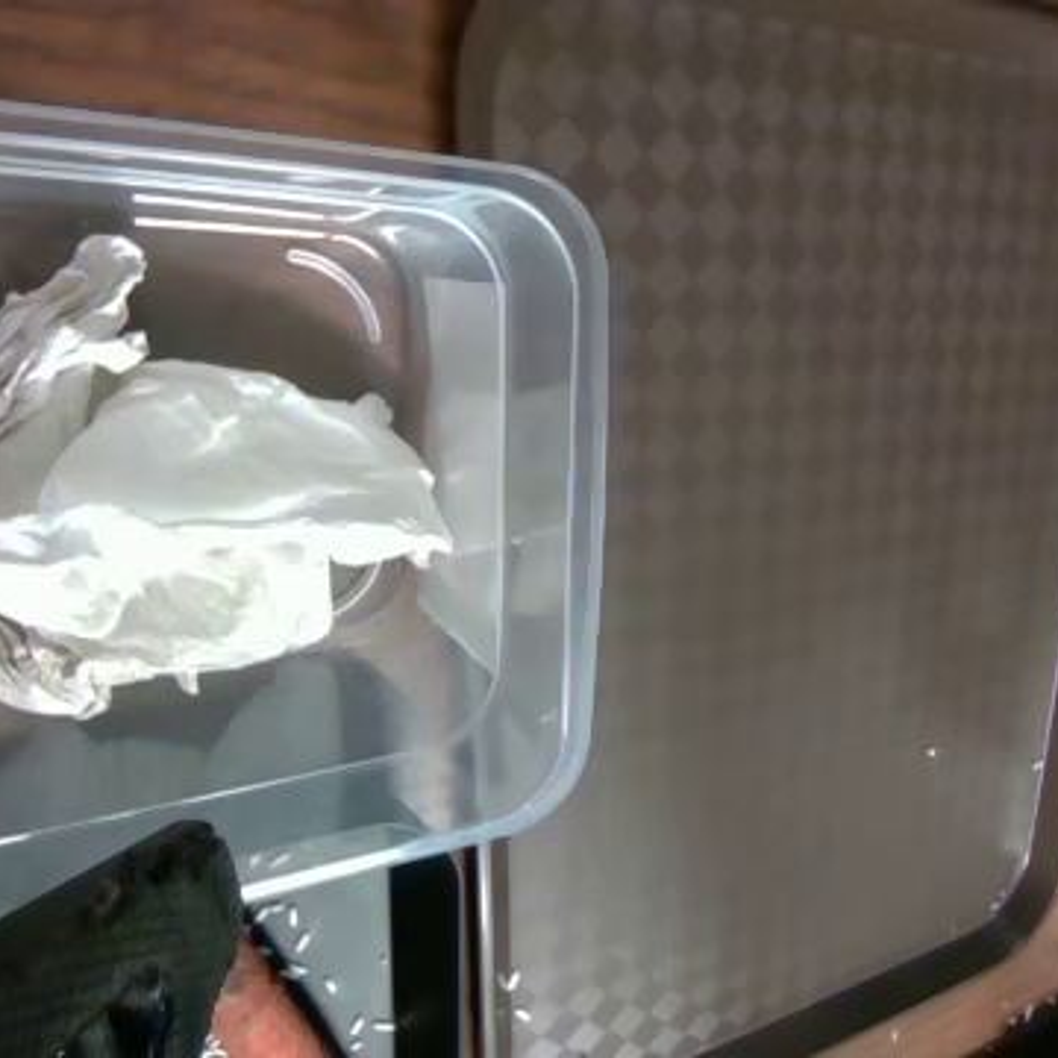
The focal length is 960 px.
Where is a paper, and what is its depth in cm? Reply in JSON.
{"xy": [113, 542], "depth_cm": 17.8}
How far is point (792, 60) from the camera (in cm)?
29.4
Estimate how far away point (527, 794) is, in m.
0.20
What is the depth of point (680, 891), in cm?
35.8
